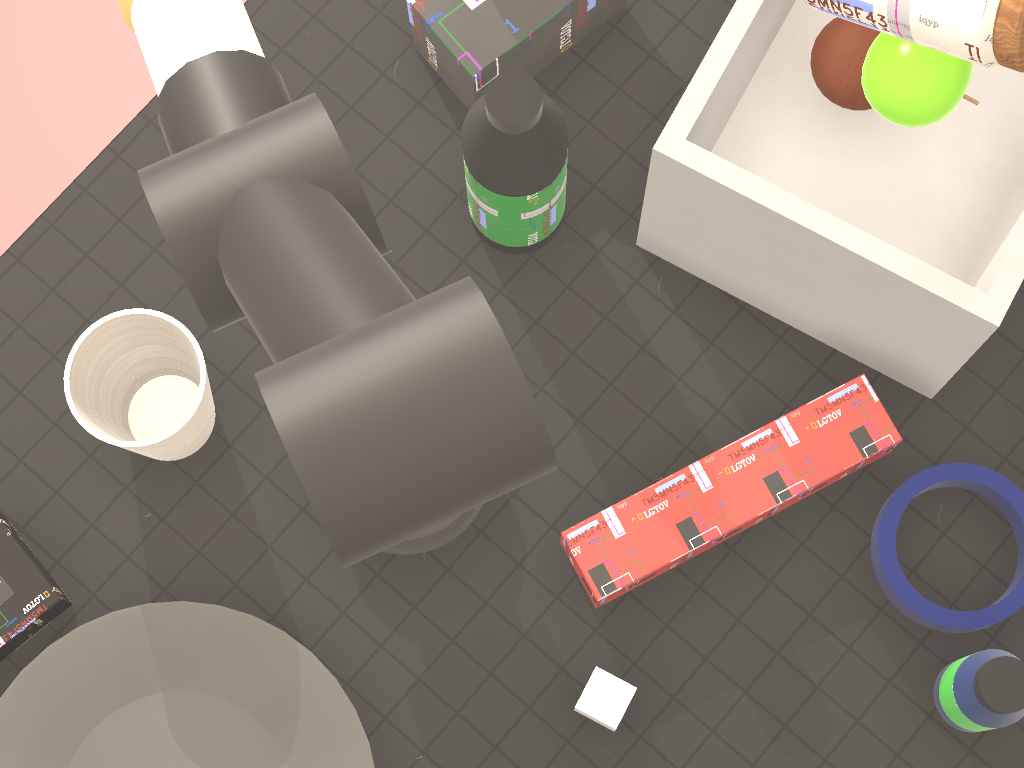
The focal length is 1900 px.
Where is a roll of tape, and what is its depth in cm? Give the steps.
Position in the image: (892, 569)
Opposite edges: (947, 463), (947, 631)
Apparent span = 631 - 463 = 168 px
Physical span ≈ 9.7 cm
Distance from the camera = focal length * physical span / apparent span = 1900 * 9.7 / 168 = 109.7 cm
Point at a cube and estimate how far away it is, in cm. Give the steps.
Position in the image: (605, 699)
Opposite edges: (594, 720), (616, 677)
Apparent span = sqrt((616 - 594)^2 + (720 - 677)^2) = 48 px
Physical span ≈ 2.7 cm
Distance from the camera = focal length * physical span / apparent span = 1900 * 2.7 / 48 = 106.9 cm
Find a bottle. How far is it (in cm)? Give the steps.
Position in the image: (515, 164)
Opposite edges: (464, 162), (566, 162)
Apparent span = 566 - 464 = 102 px
Physical span ≈ 5.6 cm
Distance from the camera = focal length * physical span / apparent span = 1900 * 5.6 / 102 = 104.3 cm
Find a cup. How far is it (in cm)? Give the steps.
Position in the image: (141, 384)
Opposite edges: (69, 356), (213, 404)
Apparent span = sqrt((213 - 69)^2 + (404 - 356)^2) = 152 px
Physical span ≈ 8.4 cm
Distance from the camera = focal length * physical span / apparent span = 1900 * 8.4 / 152 = 105.0 cm
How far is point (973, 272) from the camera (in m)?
1.149
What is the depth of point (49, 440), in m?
1.136
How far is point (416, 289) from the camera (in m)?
1.155
